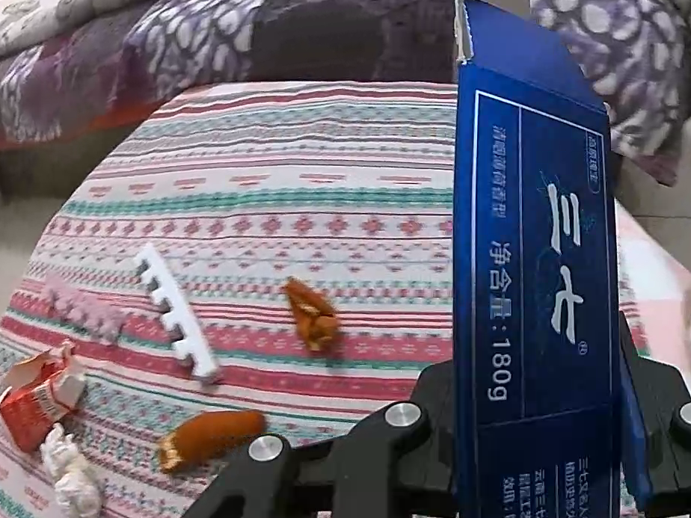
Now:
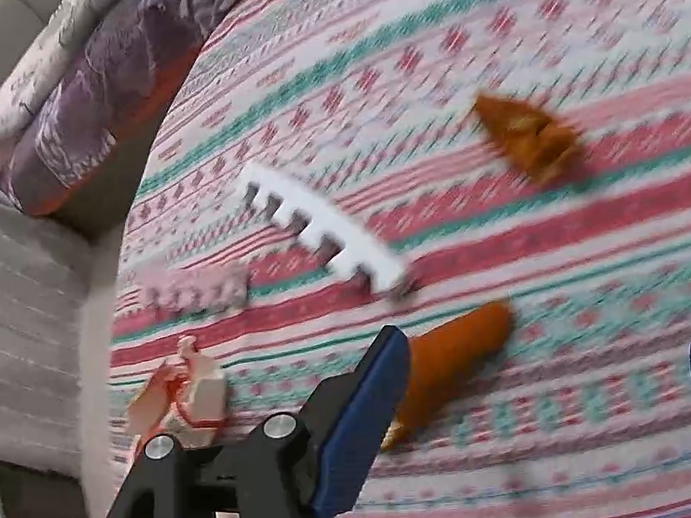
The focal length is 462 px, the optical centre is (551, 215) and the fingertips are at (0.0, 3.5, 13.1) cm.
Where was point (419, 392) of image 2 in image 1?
[197, 444]
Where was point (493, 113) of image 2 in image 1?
[295, 295]
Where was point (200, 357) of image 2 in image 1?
[72, 360]
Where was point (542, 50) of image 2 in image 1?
[352, 257]
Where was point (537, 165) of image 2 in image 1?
[309, 339]
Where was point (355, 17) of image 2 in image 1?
[254, 169]
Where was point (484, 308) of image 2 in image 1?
[251, 412]
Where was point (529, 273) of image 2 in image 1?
[283, 402]
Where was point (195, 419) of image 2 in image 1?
[57, 398]
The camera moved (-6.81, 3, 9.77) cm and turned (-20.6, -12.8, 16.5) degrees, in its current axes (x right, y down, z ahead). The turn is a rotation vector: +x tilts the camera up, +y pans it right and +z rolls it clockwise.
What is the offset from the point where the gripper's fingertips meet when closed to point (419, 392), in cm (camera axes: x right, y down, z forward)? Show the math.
In image 1: (197, 444)
Lens distortion: too large to triangulate
Depth ≈ 15.6 cm
Right of the camera ≈ -4.9 cm
Down from the camera ≈ 6.5 cm
From the fingertips = (right, down, depth) − fingertips = (-4.9, 6.5, 15.6) − (0.0, 3.5, 13.1) = (-4.9, 3.0, 2.5) cm
Between the fingers? no
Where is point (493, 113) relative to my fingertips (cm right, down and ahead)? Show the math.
In image 1: (295, 295)
Lens distortion: too large to triangulate
Depth ≈ 19.2 cm
Right of the camera ≈ -2.5 cm
Down from the camera ≈ -4.4 cm
From the fingertips = (right, down, depth) − fingertips = (-2.5, -4.4, 19.2) − (0.0, 3.5, 13.1) = (-2.5, -7.9, 6.1) cm
Between the fingers? no
